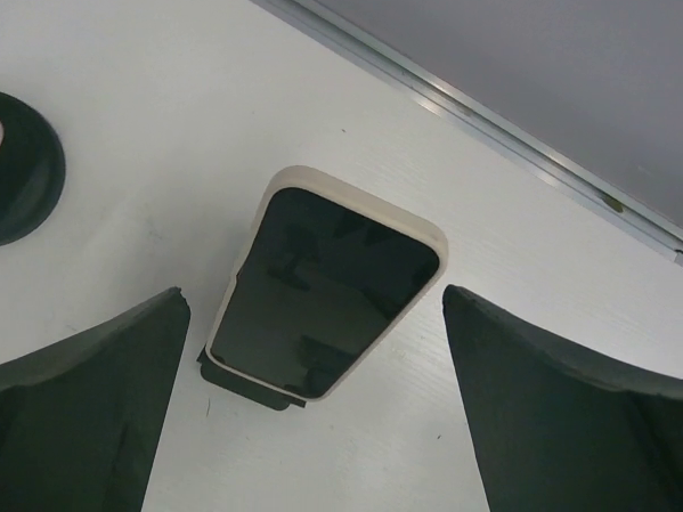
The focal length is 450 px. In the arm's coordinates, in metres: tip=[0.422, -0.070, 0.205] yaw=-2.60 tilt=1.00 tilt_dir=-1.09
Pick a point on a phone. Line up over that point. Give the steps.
Phone: at (334, 263)
Going straight down, the gripper lands at: (306, 296)
Error right in the picture ≈ 0.010 m
Error up in the picture ≈ 0.014 m
Picture right, in the arm's axes = (cos(yaw), sin(yaw)) = (cos(-2.60), sin(-2.60)) = (-0.857, -0.516)
Picture up, in the arm's axes = (-sin(yaw), cos(yaw)) = (0.516, -0.857)
Move = error right * picture right + error up * picture up = 0.010 * (-0.857, -0.516) + 0.014 * (0.516, -0.857) = (-0.001, -0.017) m
Target = tip + move = (0.422, -0.070) + (-0.001, -0.017) = (0.421, -0.087) m
Length of the move = sqrt((-0.001)^2 + (-0.017)^2) = 0.017 m
Lined up already (within 0.02 m)? 0.017 < 0.02, so yes
